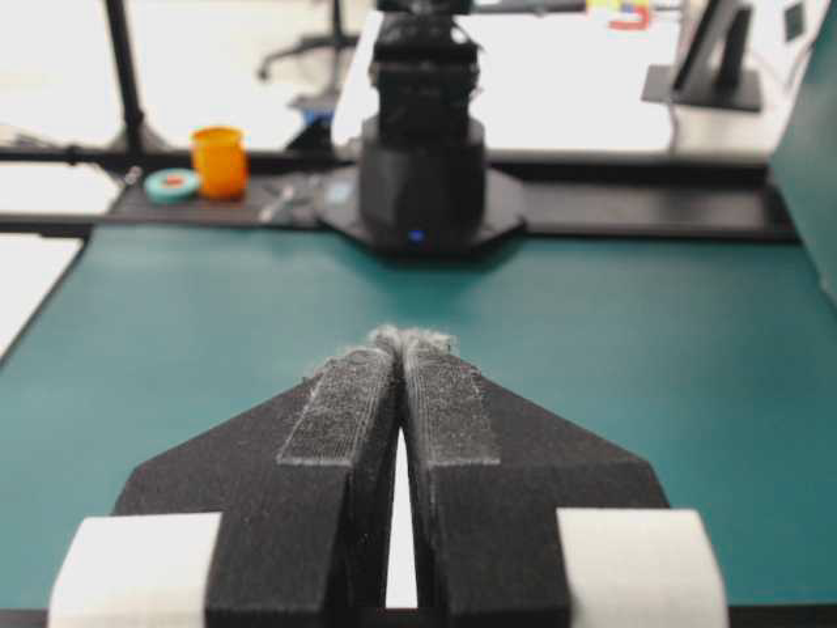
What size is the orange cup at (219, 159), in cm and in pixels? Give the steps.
Actual span ~ 7.8 cm
Opposite edges: (216, 128), (223, 199)
Span in the image = sqrt((223 - 216)**2 + (199 - 128)**2) = 71 px
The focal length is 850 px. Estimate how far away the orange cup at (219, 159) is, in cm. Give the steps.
Depth = focal length * actual span / span in the image = 850 * 7.8 / 71 = 93.4 cm
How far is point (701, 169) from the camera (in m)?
0.943
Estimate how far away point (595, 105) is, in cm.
109.2
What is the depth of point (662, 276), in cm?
77.0
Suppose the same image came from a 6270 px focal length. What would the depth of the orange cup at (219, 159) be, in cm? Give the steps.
Depth = focal length * actual span / span in the image = 6270 * 7.8 / 71 = 688.8 cm
